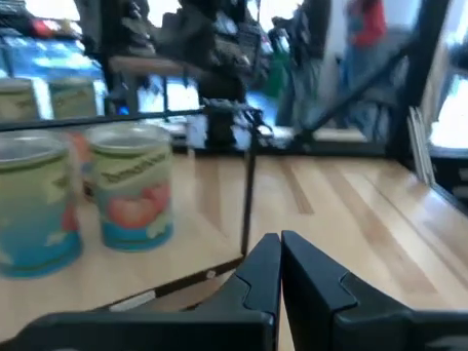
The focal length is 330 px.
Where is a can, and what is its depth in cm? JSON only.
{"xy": [14, 163], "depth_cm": 21.6}
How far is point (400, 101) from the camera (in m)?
0.625
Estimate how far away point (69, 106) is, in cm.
45.9
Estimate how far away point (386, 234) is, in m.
0.433
